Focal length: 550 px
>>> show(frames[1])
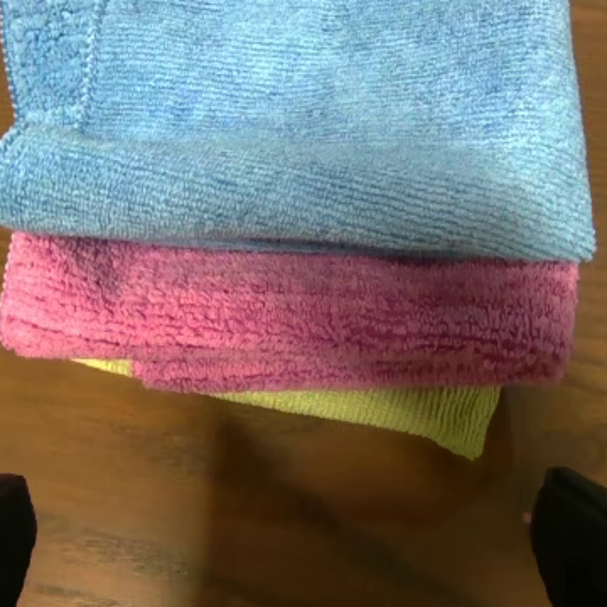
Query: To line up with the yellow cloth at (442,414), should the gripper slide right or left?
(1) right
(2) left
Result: 1
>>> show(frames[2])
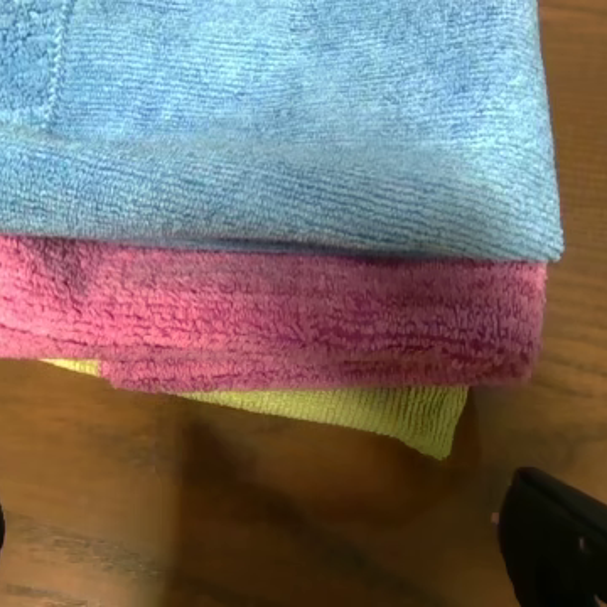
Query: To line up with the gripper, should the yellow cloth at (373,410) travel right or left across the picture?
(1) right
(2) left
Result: 2
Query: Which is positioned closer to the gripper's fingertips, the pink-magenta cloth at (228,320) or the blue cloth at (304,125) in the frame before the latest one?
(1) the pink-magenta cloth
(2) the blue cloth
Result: 1
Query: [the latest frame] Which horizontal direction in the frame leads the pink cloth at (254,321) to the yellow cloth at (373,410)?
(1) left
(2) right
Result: 2
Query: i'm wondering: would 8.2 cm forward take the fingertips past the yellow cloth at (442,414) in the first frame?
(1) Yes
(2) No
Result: 1
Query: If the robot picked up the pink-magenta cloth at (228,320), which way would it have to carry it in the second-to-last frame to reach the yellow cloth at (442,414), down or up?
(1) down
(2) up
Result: 1
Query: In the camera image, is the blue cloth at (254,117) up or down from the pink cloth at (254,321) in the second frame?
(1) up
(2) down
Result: 1
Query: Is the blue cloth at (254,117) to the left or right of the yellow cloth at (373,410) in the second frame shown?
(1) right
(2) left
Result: 2
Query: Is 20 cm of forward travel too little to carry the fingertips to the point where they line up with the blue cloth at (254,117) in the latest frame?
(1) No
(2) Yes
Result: 1
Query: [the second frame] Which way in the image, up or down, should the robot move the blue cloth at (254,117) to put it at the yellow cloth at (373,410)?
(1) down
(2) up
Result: 1
